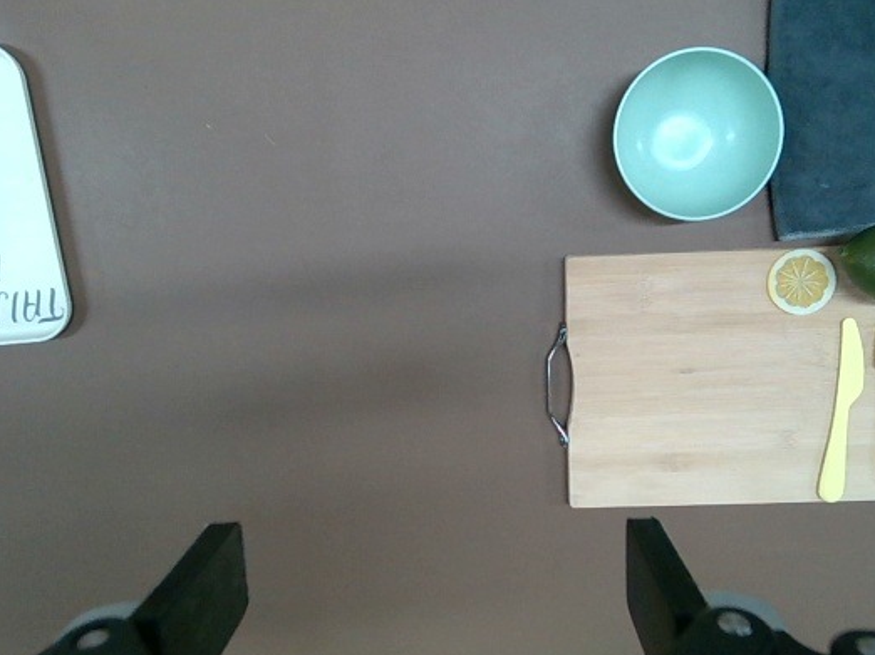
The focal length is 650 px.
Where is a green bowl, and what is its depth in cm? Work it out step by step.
Location: (698, 124)
Opposite edges: (636, 195), (760, 72)
Size in pixels = √((760 - 636)² + (195 - 72)²) = 175 px
True size ≈ 13.4 cm
Distance from the camera = focal length · true size / size in pixels = 650 · 13.4 / 175 = 49.8 cm
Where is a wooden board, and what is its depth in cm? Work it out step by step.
Location: (704, 387)
Opposite edges: (751, 252), (756, 501)
Size in pixels = √((756 - 751)² + (501 - 252)²) = 249 px
True size ≈ 23.4 cm
Distance from the camera = focal length · true size / size in pixels = 650 · 23.4 / 249 = 61.1 cm
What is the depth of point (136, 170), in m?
0.57
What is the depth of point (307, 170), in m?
0.57
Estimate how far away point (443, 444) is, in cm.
60.8
